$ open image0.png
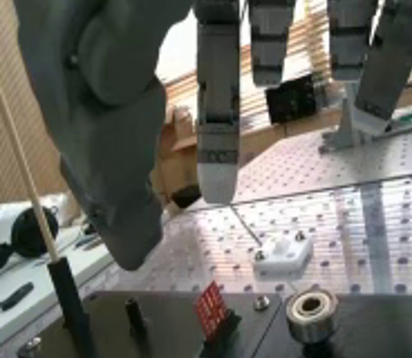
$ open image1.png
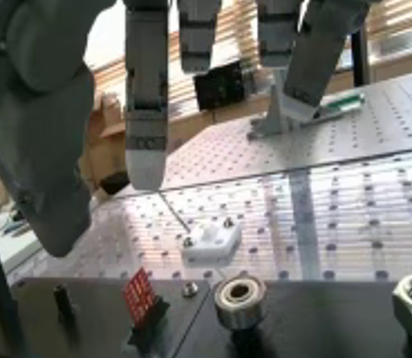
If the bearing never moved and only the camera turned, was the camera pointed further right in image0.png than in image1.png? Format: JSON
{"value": "no"}
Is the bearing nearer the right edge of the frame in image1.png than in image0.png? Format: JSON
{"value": "no"}
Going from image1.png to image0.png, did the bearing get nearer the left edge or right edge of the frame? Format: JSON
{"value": "right edge"}
